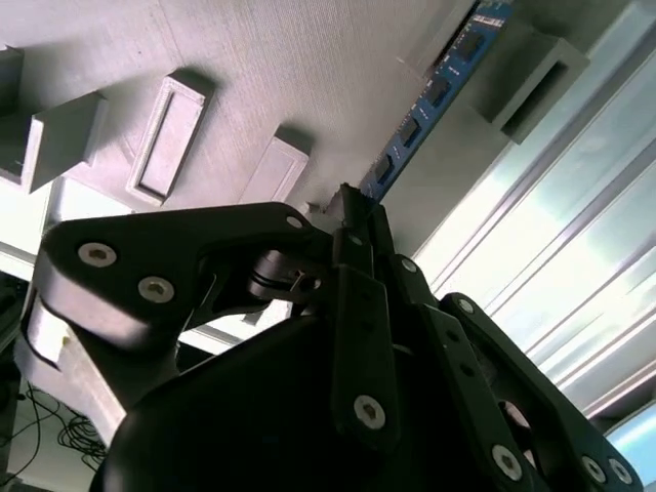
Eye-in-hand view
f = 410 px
Input: Is pixel <438, 288> at a shallower depth than pixel <72, 236>?
Output: nope
Input: Is pixel <387, 384> at a shallower depth than pixel <129, 202>?
Output: yep
Input: Estimate the camera's range to pixel <50, 387>. Report lengths in mm.
Output: approx. 77 millimetres
Input: Using depth, how far is pixel <50, 387> from pixel <387, 384>? Report lengths in mm.
Output: approx. 64 millimetres
Input: How much distance lies between pixel <72, 236> and pixel <81, 297>, point to point? Report lengths in mm.
Output: approx. 15 millimetres
